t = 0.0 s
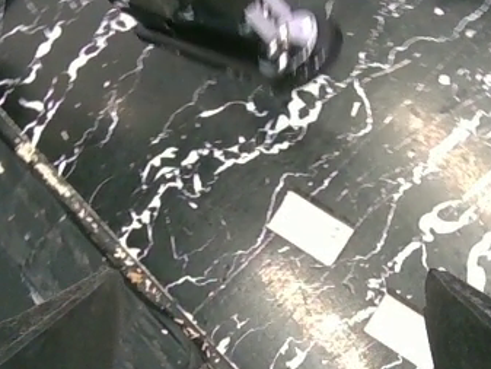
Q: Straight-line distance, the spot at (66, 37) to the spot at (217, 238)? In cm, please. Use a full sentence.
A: The spot at (66, 37) and the spot at (217, 238) are 20.7 centimeters apart.
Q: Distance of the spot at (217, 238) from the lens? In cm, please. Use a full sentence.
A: The camera sees the spot at (217, 238) at a depth of 43.5 centimeters.
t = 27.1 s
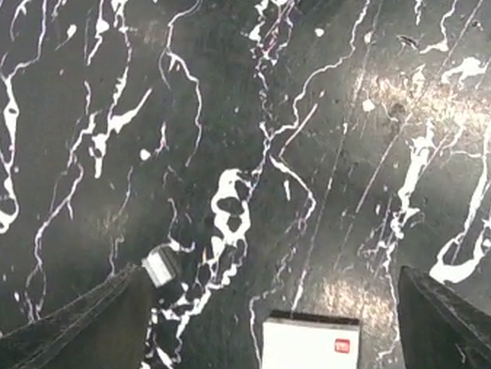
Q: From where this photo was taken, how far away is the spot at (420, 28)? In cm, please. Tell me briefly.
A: The spot at (420, 28) is at a depth of 30.2 centimeters.
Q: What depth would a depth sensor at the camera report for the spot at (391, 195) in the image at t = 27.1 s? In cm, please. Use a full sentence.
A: Looking through the camera, the spot at (391, 195) in the image at t = 27.1 s is about 31.0 centimeters away.
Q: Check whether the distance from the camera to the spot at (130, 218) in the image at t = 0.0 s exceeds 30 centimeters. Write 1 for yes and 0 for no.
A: 1
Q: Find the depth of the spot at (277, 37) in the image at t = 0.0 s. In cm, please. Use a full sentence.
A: The distance between the lens and the spot at (277, 37) in the image at t = 0.0 s is 21.4 centimeters.
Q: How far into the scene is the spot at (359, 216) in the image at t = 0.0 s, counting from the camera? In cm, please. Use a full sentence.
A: By my estimate, the spot at (359, 216) in the image at t = 0.0 s is 40.8 centimeters from the camera.
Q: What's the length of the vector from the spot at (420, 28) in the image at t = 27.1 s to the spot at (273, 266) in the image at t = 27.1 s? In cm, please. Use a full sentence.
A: A string stretched from the spot at (420, 28) in the image at t = 27.1 s to the spot at (273, 266) in the image at t = 27.1 s would measure 15.4 centimeters.
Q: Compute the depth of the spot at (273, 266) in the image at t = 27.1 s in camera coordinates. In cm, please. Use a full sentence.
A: The spot at (273, 266) in the image at t = 27.1 s appears at a camera distance of 33.1 centimeters.
